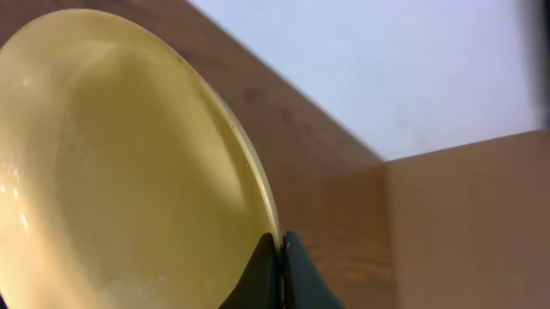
the spot at pixel column 258, row 132 vs the pale yellow plate at column 129, row 163 farther - the spot at pixel column 258, row 132
the spot at pixel column 496, row 225-the spot at pixel column 79, row 267 closer to camera - the spot at pixel column 79, row 267
depth to the spot at pixel column 54, row 140 - 115 millimeters
